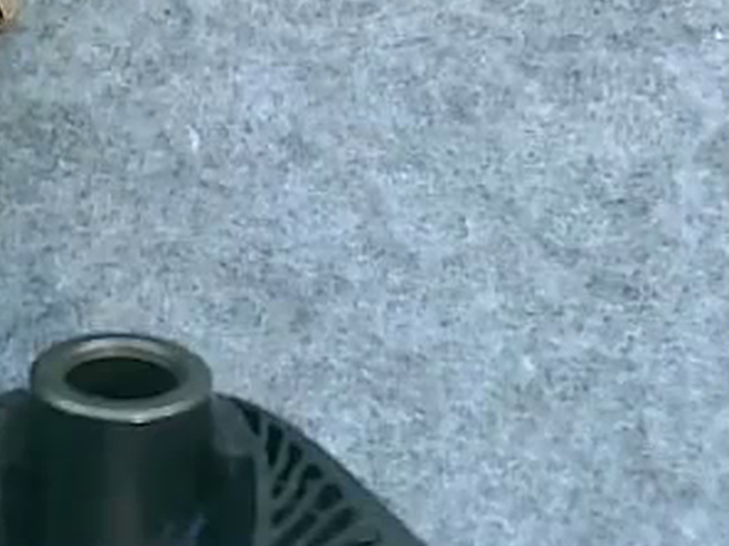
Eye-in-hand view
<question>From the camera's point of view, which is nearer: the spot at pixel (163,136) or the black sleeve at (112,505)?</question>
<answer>The black sleeve at (112,505)</answer>
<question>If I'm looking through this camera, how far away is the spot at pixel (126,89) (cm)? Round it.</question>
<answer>About 18 cm</answer>
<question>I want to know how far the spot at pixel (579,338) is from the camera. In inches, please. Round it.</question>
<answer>About 7 in</answer>
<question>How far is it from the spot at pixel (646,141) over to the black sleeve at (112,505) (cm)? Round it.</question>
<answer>About 11 cm</answer>
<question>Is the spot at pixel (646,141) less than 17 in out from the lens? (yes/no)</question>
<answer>Yes</answer>
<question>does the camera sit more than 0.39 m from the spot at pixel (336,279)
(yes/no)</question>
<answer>No</answer>
